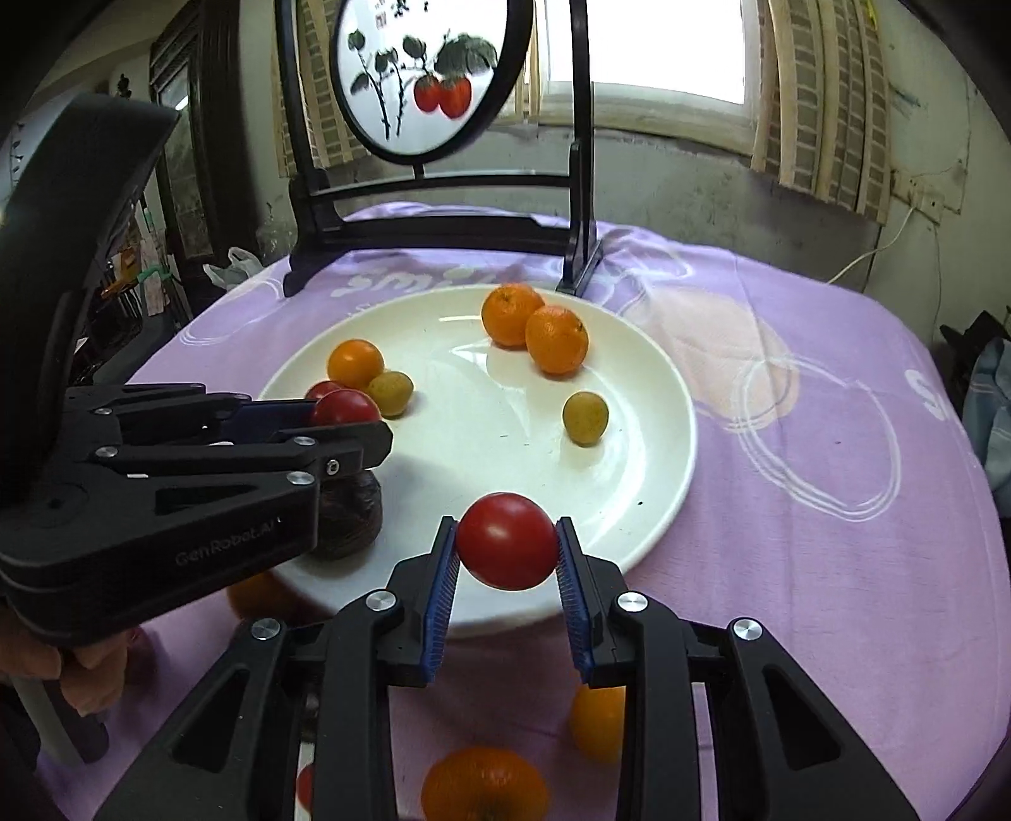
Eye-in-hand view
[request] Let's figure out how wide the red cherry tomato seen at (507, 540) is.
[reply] 2.7 cm.
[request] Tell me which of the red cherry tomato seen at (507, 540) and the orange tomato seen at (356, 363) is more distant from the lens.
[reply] The orange tomato.
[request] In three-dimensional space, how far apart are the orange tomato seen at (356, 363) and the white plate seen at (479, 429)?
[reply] 8.7 cm.
